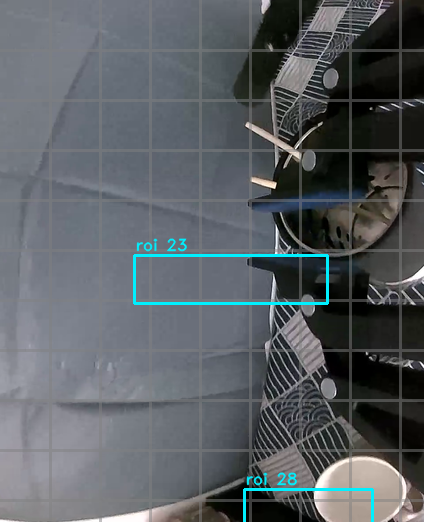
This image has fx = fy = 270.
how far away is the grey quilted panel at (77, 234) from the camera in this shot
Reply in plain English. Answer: The grey quilted panel at (77, 234) lies at roughly 21.2 centimetres from the camera.
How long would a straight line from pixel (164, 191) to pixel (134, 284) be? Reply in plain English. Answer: Measured point to point, pixel (164, 191) and pixel (134, 284) are 9.8 centimetres apart.
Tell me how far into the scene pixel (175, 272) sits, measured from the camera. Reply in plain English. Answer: The camera is separated from pixel (175, 272) by 27.5 centimetres.
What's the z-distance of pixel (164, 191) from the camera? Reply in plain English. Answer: Pixel (164, 191) is at a depth of 26.9 centimetres.
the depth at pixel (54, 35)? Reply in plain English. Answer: The range from the camera to pixel (54, 35) is 18.3 centimetres.
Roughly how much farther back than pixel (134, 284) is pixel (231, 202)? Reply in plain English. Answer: Measured from the camera, pixel (231, 202) sits behind pixel (134, 284) by 8.4 centimetres.
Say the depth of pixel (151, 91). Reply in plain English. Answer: The scene depth at pixel (151, 91) is 26.2 centimetres.
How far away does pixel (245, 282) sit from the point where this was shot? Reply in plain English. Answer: Measured from the camera, pixel (245, 282) is 33.9 centimetres away.
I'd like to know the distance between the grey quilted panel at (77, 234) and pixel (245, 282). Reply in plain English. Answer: The Euclidean distance from the grey quilted panel at (77, 234) to pixel (245, 282) measures 20.6 centimetres.
